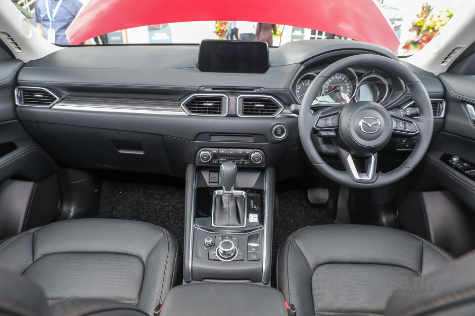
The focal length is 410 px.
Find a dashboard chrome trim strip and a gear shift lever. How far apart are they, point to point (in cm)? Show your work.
Dashboard chrome trim strip: at (118, 109), depth ≈ 127.7 cm
Gear shift lever: at (228, 199), depth ≈ 125.4 cm
Difference across the image ≈ 43.7 cm
Depth difference = 127.7 - 125.4 = 2.3 cm
Distance = √(difference across the image² + depth difference²) = √(43.7² + 2.3²) = 43.8 cm
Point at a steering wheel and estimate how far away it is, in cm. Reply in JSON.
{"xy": [364, 126], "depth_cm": 105.1}
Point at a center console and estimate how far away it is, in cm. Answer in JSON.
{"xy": [228, 218], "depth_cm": 124.7}
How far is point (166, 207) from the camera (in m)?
1.673
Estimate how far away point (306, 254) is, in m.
1.073
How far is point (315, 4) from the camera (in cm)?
118.0
